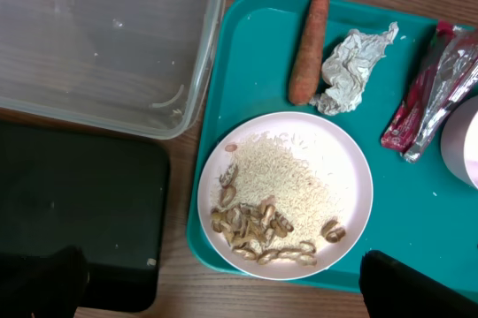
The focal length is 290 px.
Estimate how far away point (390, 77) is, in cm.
30.5
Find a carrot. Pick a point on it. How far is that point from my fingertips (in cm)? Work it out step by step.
Where the fingertips would meet: pixel (221, 261), depth ~ 9.5 cm
Carrot: pixel (305, 75), depth ~ 27.5 cm
Forward = object depth - fingertip depth = 27.5 - 9.5 = 18.0 cm
Right of the fingertips ~ 7.9 cm
Down from the fingertips ~ -11.5 cm
Distance = sqrt(forward**2 + right**2 + down**2) = sqrt(18.0**2 + 7.9**2 + (-11.5)**2) = 22.8 cm
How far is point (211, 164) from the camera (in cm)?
30.3
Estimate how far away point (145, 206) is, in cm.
32.1
